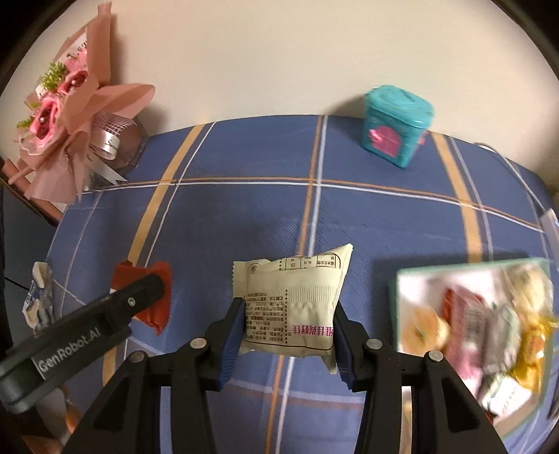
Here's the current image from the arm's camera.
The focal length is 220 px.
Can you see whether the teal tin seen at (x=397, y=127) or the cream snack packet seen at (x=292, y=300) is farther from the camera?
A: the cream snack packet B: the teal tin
B: the teal tin
